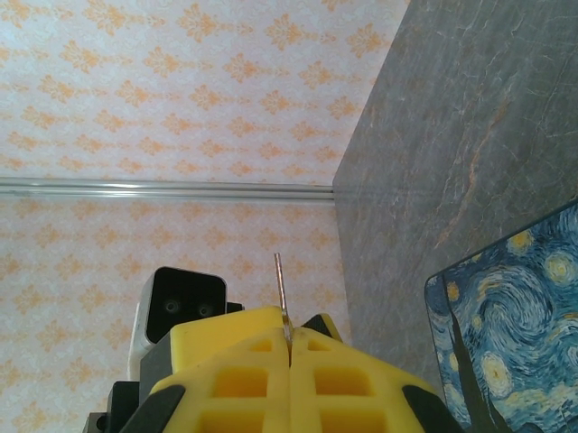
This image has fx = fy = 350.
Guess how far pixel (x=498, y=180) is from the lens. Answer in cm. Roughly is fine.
30 centimeters
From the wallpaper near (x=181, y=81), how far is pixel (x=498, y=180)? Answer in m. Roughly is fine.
0.50 meters
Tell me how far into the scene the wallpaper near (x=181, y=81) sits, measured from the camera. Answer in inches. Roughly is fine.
23 inches
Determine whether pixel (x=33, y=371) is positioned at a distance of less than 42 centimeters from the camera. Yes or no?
no
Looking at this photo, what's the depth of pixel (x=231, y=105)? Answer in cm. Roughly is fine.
64 centimeters
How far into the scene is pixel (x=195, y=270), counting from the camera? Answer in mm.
789 millimeters
